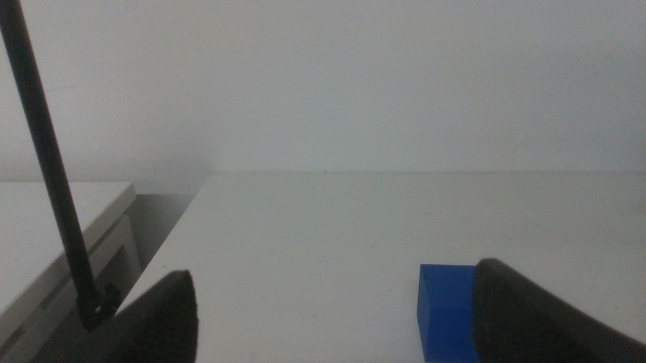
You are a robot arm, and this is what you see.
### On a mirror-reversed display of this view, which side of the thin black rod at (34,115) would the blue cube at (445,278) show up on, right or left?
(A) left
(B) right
A

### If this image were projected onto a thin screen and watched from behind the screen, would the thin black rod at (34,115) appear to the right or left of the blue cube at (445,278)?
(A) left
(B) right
B

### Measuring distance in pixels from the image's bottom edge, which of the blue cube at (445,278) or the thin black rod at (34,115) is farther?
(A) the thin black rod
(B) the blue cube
A

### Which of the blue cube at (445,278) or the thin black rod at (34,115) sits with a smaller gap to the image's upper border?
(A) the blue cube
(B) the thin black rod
B

